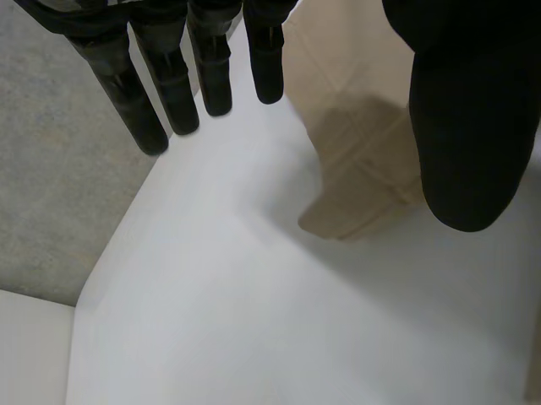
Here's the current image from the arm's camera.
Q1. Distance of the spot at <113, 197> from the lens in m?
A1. 0.573 meters

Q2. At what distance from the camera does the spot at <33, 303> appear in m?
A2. 0.544 meters

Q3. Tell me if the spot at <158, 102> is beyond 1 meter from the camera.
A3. no

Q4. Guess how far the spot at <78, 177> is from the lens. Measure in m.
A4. 0.539 meters

